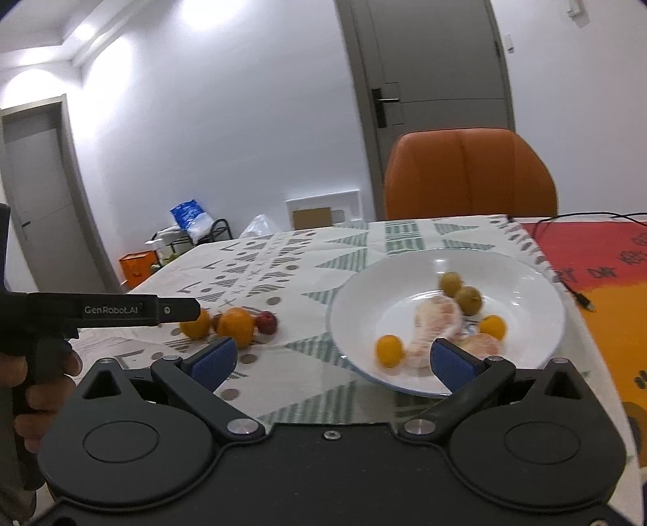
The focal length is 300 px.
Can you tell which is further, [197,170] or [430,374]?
[197,170]

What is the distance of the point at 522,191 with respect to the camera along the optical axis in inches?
26.57

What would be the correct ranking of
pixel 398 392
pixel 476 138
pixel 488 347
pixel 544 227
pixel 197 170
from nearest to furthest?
pixel 488 347 < pixel 398 392 < pixel 544 227 < pixel 476 138 < pixel 197 170

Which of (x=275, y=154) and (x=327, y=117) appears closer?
(x=327, y=117)

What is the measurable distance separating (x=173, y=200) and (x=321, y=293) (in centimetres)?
213.9

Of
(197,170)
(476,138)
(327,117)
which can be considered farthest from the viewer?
(197,170)

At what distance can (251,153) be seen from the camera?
1.785 meters

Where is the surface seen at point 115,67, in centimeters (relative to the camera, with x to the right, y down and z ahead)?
(-181.5, -166.4, 159.7)

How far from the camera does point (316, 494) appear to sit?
0.039m

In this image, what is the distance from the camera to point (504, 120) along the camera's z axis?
4.509 feet

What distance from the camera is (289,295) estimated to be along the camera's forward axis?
36.7cm

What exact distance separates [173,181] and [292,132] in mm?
1014

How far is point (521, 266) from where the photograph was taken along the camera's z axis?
265 mm

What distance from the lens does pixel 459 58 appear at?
1.278 metres

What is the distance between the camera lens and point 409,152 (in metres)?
0.723

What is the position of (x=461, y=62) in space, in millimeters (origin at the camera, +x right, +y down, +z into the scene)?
(721, -1143, 1286)

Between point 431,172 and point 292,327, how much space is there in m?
0.596

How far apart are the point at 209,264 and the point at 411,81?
150.2 cm

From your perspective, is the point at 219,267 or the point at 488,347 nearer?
the point at 488,347

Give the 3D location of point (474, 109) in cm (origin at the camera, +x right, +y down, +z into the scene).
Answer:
(79.5, -88.7, 139.3)

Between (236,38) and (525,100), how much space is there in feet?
5.686

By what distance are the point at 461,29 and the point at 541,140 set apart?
2.565ft

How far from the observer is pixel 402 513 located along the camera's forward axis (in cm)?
3.4
